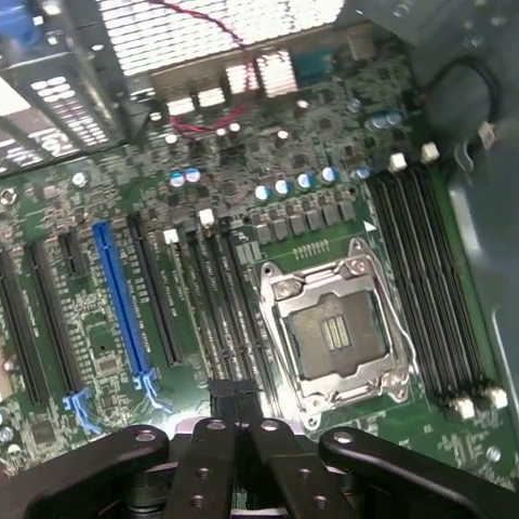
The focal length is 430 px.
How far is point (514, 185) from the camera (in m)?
0.21
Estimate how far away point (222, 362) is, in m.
0.25
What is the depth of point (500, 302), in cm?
24.6
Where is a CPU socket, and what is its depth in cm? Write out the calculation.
Pixel: (329, 314)
Edges: (315, 267), (358, 401)
Size in pixels = sqrt((358 - 315)^2 + (401 - 267)^2) = 141 px
Real size ≈ 8.4 cm
Depth = focal length * real size / size in pixels = 430 * 8.4 / 141 = 25.6 cm
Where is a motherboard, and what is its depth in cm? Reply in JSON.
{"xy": [278, 249], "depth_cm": 25.6}
